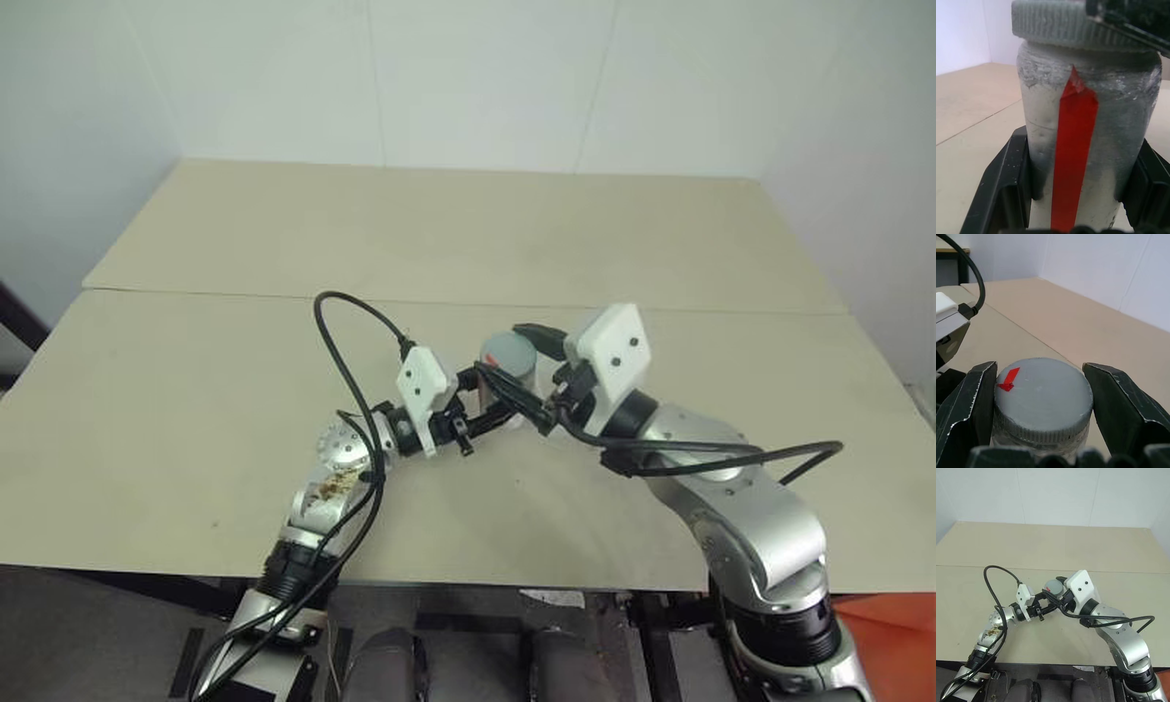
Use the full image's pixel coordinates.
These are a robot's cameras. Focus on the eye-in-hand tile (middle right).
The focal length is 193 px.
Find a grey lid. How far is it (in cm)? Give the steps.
Position in the image: (1040, 397)
Opposite edges: (995, 400), (1092, 400)
Apparent span = 1092 - 995 = 97 px
Actual span ≈ 4.2 cm
Distance from the camera = focal length × actual span / apparent span = 193 × 4.2 / 97 = 8.4 cm
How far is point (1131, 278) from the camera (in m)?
0.63
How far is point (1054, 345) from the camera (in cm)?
41.2
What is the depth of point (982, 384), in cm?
7.2
